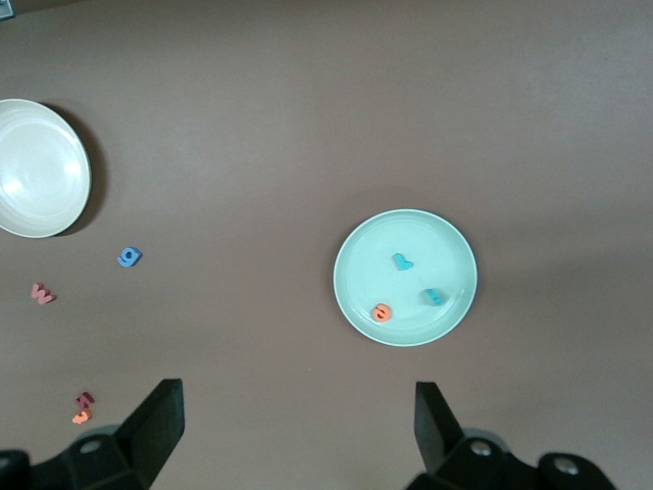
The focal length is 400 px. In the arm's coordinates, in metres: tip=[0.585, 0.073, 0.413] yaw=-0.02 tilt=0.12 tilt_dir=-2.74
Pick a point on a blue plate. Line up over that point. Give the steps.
Blue plate: at (404, 260)
Where the gripper would land: (348, 243)
Offset right in the image ≈ 0.079 m
Offset up in the image ≈ -0.028 m
Image right, in the arm's axes = (cos(yaw), sin(yaw)) = (cos(-0.02), sin(-0.02)) = (1.000, -0.020)
Image up, in the arm's axes = (-sin(yaw), cos(yaw)) = (0.020, 1.000)
Move = offset right * image right + offset up * image up = 0.079 * (1.000, -0.020) + (-0.028) * (0.020, 1.000) = (0.078, -0.030) m
Target = tip + move = (0.585, 0.073) + (0.078, -0.030) = (0.663, 0.043) m
Length of the move = sqrt(0.078^2 + (-0.030)^2) = 0.084 m
Lined up before moving (within 0.02 m)? 0.084 >= 0.02, so no
